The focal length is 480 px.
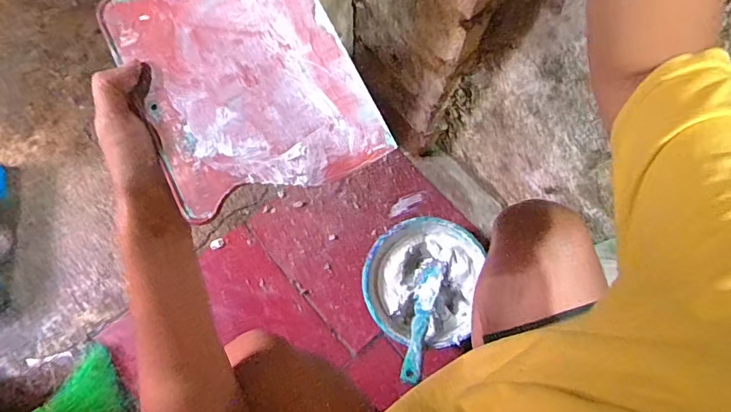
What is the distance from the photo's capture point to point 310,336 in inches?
31.18

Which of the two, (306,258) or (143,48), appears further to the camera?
(306,258)

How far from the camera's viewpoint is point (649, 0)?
293 millimetres

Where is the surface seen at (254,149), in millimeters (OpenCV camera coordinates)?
(-72, -36, 313)

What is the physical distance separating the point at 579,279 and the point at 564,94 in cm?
19.7

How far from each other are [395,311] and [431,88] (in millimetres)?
345

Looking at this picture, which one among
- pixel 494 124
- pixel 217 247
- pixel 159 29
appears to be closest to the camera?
pixel 159 29

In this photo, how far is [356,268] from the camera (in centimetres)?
83.2

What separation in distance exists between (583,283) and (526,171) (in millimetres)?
243

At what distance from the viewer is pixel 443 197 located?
0.858 meters

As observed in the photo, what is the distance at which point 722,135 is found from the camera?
0.863 ft

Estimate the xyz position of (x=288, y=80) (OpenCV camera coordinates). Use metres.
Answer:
(-0.050, -0.082, 0.315)

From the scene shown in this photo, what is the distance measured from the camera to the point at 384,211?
0.856 metres

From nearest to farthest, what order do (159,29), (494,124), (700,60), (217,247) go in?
(700,60) < (159,29) < (494,124) < (217,247)

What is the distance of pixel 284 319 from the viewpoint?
79.5 centimetres

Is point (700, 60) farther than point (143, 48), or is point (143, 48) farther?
point (143, 48)

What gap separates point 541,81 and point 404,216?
36.9 cm

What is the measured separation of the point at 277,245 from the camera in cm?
83.7

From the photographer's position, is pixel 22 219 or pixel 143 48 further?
pixel 22 219

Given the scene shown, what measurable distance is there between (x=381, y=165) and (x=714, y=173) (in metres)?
0.642

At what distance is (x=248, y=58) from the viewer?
321 mm

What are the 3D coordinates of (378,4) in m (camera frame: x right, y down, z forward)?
(0.016, -0.249, 0.596)

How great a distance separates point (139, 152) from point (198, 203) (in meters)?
0.050
